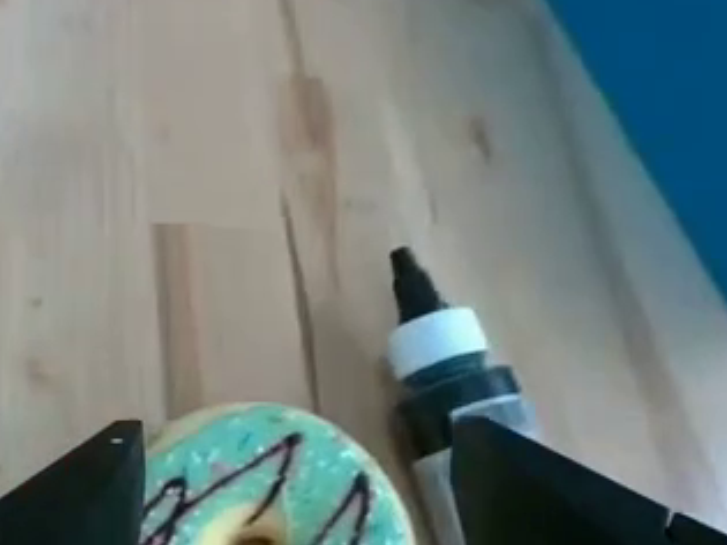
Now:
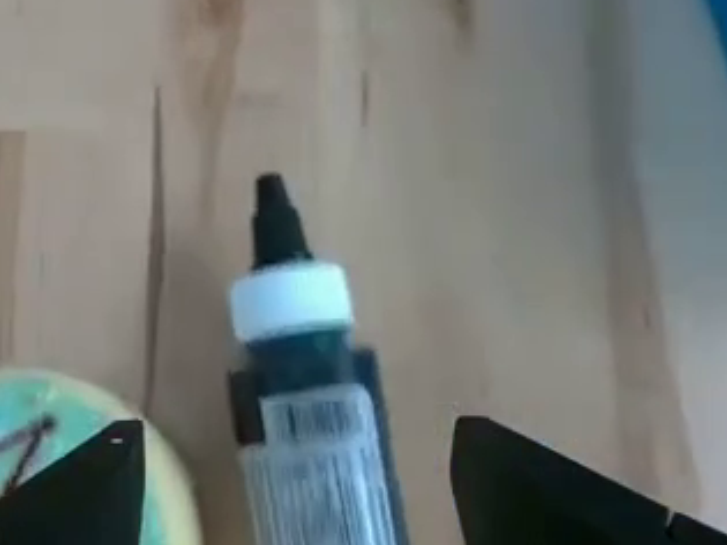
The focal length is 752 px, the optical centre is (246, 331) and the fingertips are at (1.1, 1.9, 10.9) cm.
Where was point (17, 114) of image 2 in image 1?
[175, 211]
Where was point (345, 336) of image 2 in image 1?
[485, 363]
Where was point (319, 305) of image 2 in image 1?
[462, 342]
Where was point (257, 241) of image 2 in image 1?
[399, 298]
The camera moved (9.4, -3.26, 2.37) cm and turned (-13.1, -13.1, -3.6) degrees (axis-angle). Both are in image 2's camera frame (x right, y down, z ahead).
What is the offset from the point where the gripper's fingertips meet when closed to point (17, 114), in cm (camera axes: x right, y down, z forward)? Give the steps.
In image 1: (175, 211)
Lens distortion: small
Without the rotation = (175, 211) rotated by (13.1, 13.1, 3.6) degrees = (363, 24)
Shift in x = 363 - 17 = 346 px
Pixels from centre = 363 - 246 = 117 px
Depth = (focal length * move right - pixels from centre * move ahead) / shift = (752 * 9.4 - 117 * 2.37) / 346 = (7068.8 - 277.29) / 346 = 6791.51 / 346 = 19.6 cm
Right of the camera = (x - centre x) * depth / focal length = (17 - 246) * 19.6 / 752 = -6.0 cm
Down from the camera = (y - centre y) * depth / focal length = (114 - 331) * 19.6 / 752 = -5.7 cm
From the fingertips = (right, down, depth) - fingertips = (-6.0, -5.7, 19.6) - (1.1, 1.9, 10.9) = (-7.1, -7.6, 8.7) cm
Between the fingers? no
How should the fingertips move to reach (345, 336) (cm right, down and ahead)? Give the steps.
In image 1: (485, 363)
Lens distortion: small
Without the rotation = (485, 363) rotated by (13.1, 13.1, 3.6) degrees = (702, 206)
Shift in x = 702 - 345 = 357 px
Pixels from centre = 702 - 246 = 456 px
Depth = (focal length * move right - pixels from centre * move ahead) / shift = (752 * 9.4 - 456 * 2.37) / 357 = (7068.8 - 1080.72) / 357 = 5988.08 / 357 = 16.8 cm
Right of the camera = (x - centre x) * depth / focal length = (345 - 246) * 16.8 / 752 = 2.2 cm
Down from the camera = (y - centre y) * depth / focal length = (336 - 331) * 16.8 / 752 = 0.1 cm
From the fingertips = (right, down, depth) - fingertips = (2.2, 0.1, 16.8) - (1.1, 1.9, 10.9) = (1.1, -1.8, 5.9) cm
Between the fingers? no
